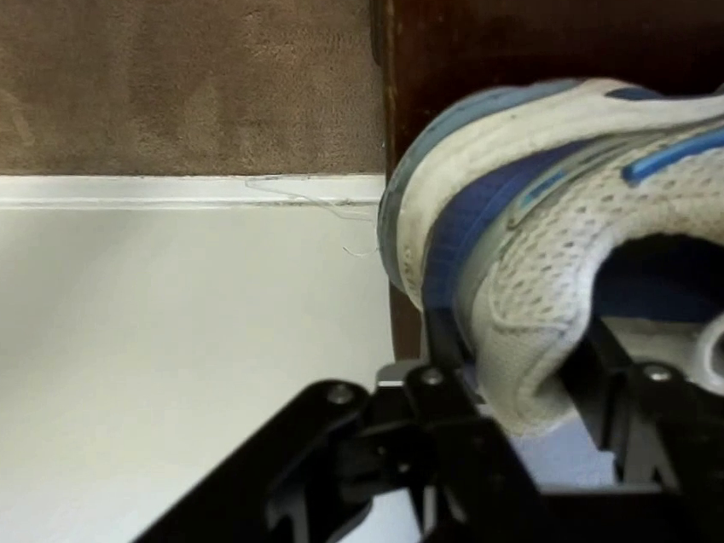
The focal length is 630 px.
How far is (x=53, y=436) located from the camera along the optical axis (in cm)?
64.8

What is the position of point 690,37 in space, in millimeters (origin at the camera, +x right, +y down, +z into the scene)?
(115, -82, 212)

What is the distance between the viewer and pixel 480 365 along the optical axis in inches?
6.47

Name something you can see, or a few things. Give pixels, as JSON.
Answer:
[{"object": "grey-white mesh sneaker", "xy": [643, 194]}]

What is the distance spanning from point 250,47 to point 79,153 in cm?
35.5

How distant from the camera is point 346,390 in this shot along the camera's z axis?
0.394 feet

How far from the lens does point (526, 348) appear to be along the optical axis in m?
0.152

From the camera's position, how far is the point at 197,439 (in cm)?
63.7

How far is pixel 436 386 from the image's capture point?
12.3 centimetres

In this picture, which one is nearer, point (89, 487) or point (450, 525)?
point (450, 525)

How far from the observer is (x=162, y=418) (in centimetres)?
66.4

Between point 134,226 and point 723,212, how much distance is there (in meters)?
0.979

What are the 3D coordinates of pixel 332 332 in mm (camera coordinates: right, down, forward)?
(-36, 76, 779)

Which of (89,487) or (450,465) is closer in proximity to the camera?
(450,465)

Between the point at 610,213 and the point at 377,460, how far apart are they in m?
0.084

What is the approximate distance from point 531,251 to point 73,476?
58.3 centimetres

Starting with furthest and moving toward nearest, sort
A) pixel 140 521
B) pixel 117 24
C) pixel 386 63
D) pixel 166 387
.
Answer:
1. pixel 117 24
2. pixel 166 387
3. pixel 140 521
4. pixel 386 63

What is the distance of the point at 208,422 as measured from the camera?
0.657 m
